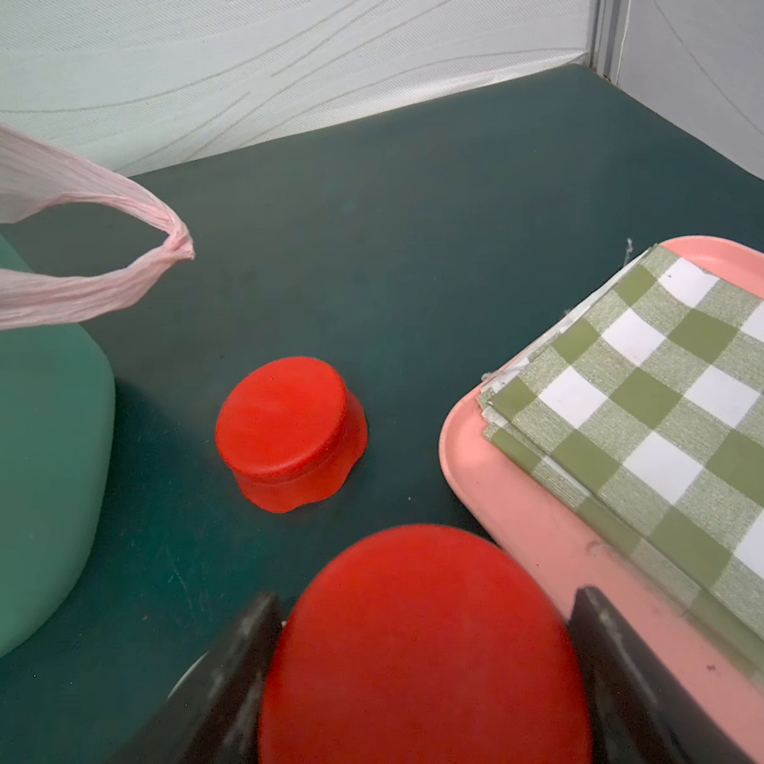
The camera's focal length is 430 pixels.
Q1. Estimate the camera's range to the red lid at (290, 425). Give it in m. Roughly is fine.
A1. 0.20

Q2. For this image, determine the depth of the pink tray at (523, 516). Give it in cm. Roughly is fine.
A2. 19

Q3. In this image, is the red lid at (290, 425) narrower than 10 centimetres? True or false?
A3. true

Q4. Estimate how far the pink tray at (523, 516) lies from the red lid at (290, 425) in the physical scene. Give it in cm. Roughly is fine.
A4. 11

